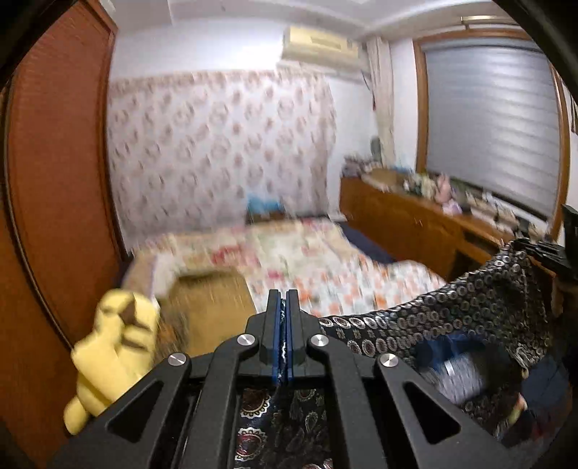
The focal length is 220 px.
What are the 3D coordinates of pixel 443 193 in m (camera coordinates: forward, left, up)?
(1.419, -1.274, 0.412)

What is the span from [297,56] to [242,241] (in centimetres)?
178.3

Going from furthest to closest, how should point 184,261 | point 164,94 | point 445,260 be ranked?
point 164,94 → point 445,260 → point 184,261

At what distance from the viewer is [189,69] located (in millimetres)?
1406

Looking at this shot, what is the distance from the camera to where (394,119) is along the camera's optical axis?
6.034ft

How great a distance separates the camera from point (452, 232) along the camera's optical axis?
3.855 ft

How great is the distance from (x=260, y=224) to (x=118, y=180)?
1.478 meters

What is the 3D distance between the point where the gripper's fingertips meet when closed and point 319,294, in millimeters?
363

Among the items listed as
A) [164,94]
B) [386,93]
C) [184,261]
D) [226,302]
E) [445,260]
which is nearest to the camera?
[226,302]

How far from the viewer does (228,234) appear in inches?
52.84

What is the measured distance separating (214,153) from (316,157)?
39.09 inches

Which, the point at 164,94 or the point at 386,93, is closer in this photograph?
the point at 164,94

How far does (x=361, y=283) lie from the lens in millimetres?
514

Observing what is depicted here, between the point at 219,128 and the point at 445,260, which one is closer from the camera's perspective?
the point at 445,260

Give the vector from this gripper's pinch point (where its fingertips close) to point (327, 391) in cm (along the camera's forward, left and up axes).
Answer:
(-7.1, -1.4, -1.3)

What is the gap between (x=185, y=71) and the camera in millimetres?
1404

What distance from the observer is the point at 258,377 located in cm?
6.6

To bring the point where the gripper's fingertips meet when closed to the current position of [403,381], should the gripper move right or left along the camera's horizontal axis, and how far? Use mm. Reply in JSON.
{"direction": "right", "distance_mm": 38}

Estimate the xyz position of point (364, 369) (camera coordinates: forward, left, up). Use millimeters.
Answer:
(65, -28, -43)

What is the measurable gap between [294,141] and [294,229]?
1051 mm

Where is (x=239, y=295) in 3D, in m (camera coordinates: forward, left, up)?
(0.382, 0.078, -0.088)

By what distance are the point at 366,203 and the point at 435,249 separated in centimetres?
83.8

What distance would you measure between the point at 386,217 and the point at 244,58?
194.1 centimetres

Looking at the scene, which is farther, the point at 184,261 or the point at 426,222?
the point at 426,222

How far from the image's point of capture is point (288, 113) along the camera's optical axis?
1856 millimetres

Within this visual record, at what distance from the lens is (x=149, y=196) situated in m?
1.774

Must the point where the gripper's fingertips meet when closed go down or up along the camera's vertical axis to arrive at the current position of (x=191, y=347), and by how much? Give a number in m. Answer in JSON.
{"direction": "down", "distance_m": 0.116}
